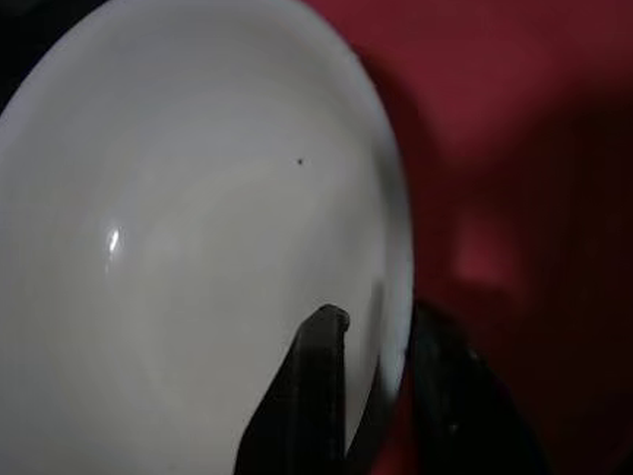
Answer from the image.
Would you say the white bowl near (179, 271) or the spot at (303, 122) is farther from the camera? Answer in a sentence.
Between the white bowl near (179, 271) and the spot at (303, 122), the more distant from the lens is the white bowl near (179, 271).
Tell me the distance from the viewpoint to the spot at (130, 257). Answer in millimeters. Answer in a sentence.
The spot at (130, 257) lies at roughly 179 mm from the camera.
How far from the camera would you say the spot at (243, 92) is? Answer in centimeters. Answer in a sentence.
The spot at (243, 92) is at a depth of 15.2 cm.
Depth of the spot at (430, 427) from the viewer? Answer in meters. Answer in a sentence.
The spot at (430, 427) sits 0.077 m from the camera.
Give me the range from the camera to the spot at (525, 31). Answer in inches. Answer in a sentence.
The spot at (525, 31) lies at roughly 6.1 in from the camera.
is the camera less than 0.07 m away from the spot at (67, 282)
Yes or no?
no
